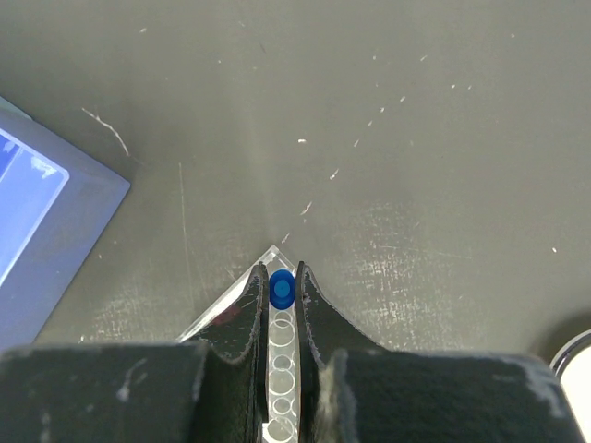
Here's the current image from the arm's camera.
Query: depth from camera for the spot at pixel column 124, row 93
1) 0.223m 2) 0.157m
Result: 1)
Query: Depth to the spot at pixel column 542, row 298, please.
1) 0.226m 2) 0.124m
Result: 1)
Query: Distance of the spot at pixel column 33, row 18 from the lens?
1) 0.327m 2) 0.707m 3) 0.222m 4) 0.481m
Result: 3)
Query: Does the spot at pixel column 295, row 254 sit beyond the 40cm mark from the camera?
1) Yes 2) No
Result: 2)
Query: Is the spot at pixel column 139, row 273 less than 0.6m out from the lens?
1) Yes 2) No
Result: 1)
